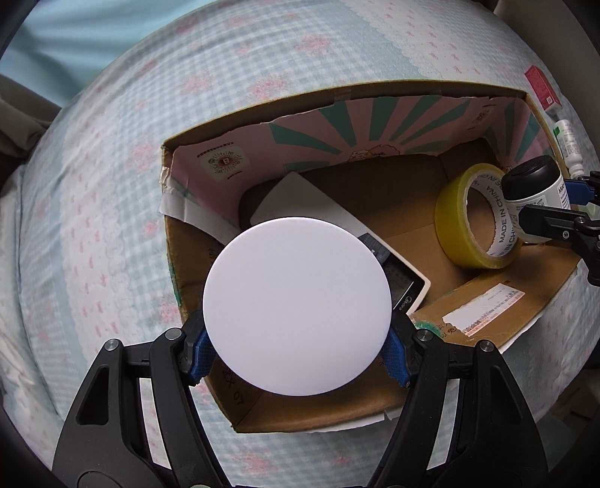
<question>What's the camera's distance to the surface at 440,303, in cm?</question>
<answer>I'd say 16.0 centimeters.</answer>
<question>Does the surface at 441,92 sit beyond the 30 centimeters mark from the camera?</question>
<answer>Nope.</answer>
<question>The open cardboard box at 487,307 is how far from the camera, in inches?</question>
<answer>Close to 4.7 inches.</answer>
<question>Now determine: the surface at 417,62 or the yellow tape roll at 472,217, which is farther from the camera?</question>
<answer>the surface at 417,62</answer>
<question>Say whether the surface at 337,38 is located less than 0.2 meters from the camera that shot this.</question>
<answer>Nope.</answer>
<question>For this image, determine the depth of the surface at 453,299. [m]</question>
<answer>It's roughly 0.154 meters from the lens.</answer>
